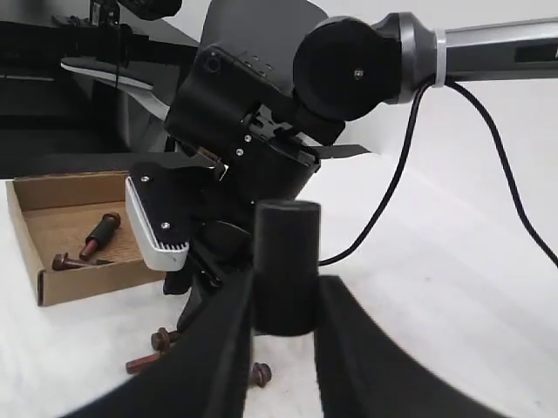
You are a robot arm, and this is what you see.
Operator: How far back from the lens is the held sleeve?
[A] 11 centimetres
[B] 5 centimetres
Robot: A
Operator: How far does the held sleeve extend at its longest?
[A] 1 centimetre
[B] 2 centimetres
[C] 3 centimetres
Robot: C
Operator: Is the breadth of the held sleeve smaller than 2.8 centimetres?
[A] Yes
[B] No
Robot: A
